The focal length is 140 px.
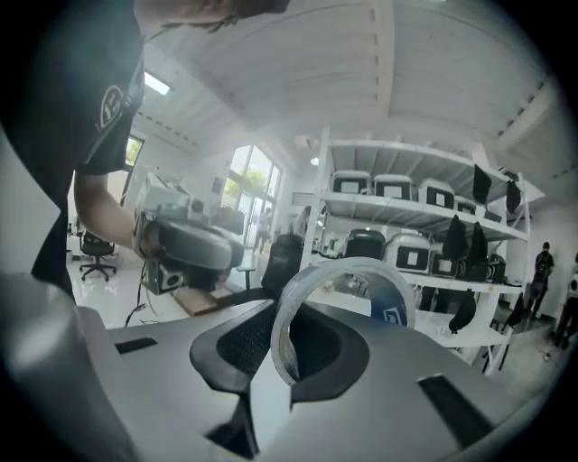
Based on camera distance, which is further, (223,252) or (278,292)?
(278,292)

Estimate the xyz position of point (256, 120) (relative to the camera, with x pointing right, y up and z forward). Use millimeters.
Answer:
(-490, 1766, 1771)

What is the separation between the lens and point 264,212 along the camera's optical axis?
17.331ft

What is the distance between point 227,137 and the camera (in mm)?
2220

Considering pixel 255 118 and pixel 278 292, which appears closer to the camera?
pixel 278 292

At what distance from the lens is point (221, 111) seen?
5.197 ft

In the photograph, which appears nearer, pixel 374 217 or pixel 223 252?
pixel 223 252

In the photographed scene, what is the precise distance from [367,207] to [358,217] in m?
0.411

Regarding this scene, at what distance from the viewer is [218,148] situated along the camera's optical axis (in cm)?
255.5

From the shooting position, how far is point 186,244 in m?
0.106

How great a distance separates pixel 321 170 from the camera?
88.7 centimetres

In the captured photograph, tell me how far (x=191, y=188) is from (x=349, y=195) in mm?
3394

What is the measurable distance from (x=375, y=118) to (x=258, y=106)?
1.552 meters

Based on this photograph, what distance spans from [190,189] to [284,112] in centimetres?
261.2

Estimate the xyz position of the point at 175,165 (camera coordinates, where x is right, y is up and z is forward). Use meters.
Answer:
(-2.397, 1.433, 2.260)

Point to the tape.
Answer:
(348, 267)

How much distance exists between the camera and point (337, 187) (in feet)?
3.024

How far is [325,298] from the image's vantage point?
3.563 ft
